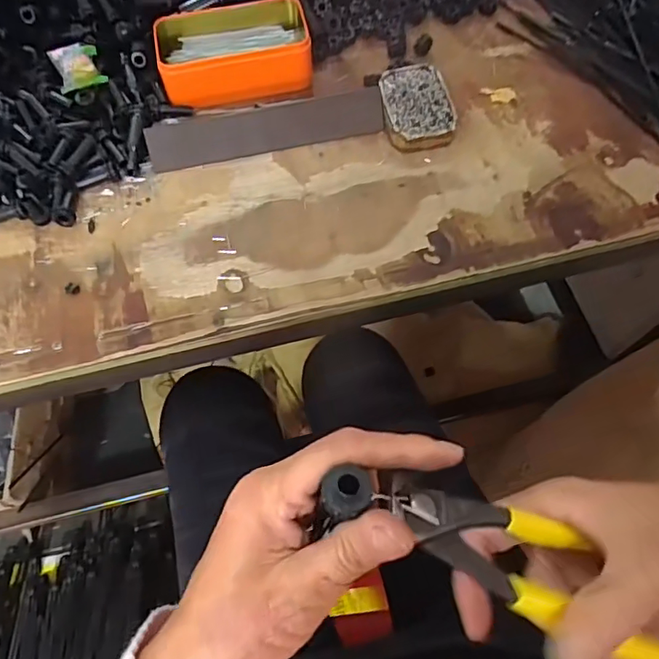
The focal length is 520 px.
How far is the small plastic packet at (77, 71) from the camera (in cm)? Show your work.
Edges: (61, 91), (108, 77)
Real size ≈ 4.6 cm
Size in pixels = √((108 - 61)² + (91 - 77)²) = 49 px
Distance from the camera = focal length × real size / size in pixels = 520 × 4.6 / 49 = 48.8 cm
